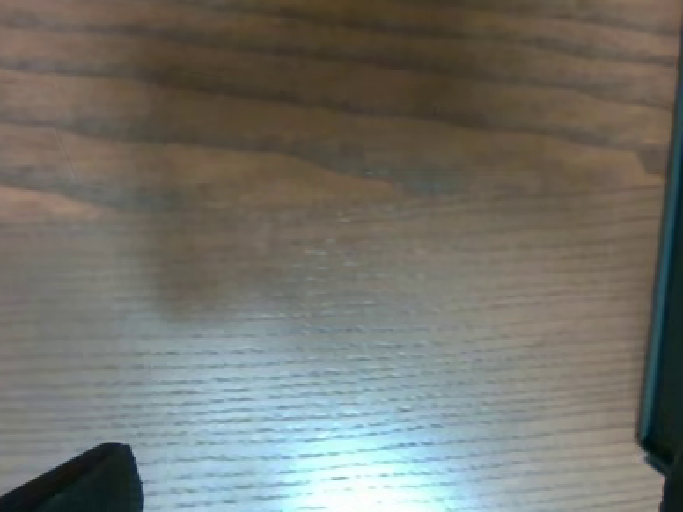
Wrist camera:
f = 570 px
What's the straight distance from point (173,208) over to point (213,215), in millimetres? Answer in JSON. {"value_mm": 11}
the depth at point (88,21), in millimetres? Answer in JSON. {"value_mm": 163}
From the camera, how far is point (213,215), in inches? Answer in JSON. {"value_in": 6.7}
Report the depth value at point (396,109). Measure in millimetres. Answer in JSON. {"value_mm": 171}
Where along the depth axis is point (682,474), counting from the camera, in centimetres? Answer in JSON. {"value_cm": 8.3}
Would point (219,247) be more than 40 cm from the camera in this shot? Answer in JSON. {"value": false}
